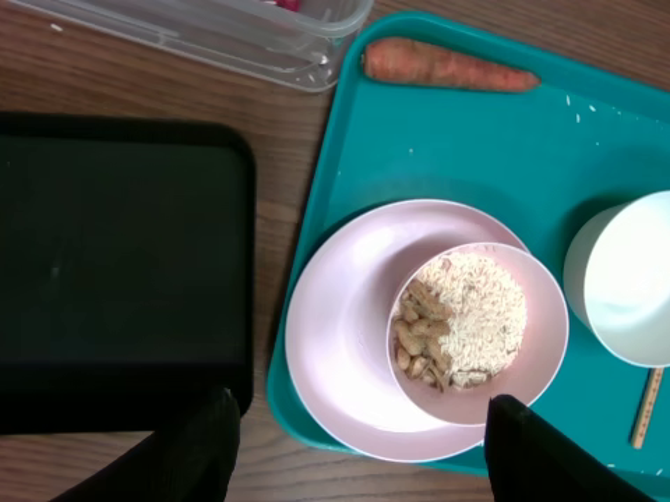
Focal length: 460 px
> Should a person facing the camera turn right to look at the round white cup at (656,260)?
no
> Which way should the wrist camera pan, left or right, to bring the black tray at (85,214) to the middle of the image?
left
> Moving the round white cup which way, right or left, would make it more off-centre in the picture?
right
